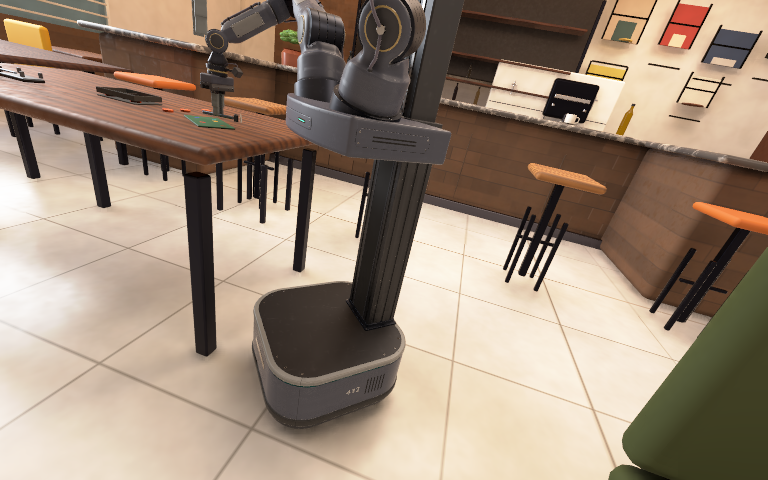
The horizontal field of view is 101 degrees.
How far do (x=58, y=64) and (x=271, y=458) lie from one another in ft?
9.38

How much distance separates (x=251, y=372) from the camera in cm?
119.0

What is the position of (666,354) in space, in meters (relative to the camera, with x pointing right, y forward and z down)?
(1.600, 1.814, 0.649)

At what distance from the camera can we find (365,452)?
100.7 cm

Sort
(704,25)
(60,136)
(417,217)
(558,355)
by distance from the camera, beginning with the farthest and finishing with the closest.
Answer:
(704,25) > (60,136) > (558,355) > (417,217)

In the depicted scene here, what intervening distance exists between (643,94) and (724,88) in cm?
120.8

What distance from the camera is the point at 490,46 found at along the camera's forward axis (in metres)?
5.62

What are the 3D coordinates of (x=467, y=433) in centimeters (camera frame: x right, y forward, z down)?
(29.6, 113.4, 68.5)

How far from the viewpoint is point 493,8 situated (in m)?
5.42

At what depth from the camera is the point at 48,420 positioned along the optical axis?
0.92 meters

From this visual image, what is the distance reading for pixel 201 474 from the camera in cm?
87.1

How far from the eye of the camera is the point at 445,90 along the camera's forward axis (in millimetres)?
6808

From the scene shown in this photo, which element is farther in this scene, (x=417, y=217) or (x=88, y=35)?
(x=88, y=35)

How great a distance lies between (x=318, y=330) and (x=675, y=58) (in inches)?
310.50

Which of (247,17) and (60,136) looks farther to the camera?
(60,136)

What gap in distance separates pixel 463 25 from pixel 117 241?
6.09 meters

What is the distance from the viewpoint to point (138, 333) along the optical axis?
1.25 metres

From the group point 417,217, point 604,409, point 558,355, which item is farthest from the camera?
point 558,355

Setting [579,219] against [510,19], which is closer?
[579,219]

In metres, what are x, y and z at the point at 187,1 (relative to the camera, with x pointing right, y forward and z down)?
(-3.726, 6.073, -4.523)

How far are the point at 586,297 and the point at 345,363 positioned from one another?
6.578 feet

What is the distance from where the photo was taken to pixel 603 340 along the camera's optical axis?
5.970 ft

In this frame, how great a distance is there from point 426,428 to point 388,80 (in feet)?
3.61
